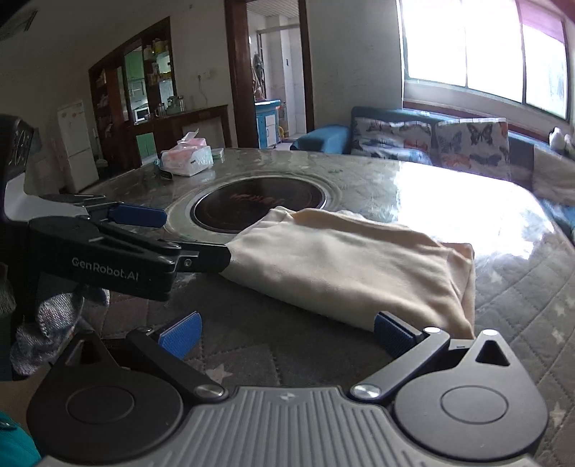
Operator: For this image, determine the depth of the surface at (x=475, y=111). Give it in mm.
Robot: 1787
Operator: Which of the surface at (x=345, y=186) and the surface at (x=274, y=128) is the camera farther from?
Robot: surface at (x=274, y=128)
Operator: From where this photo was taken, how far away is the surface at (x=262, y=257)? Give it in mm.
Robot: 265
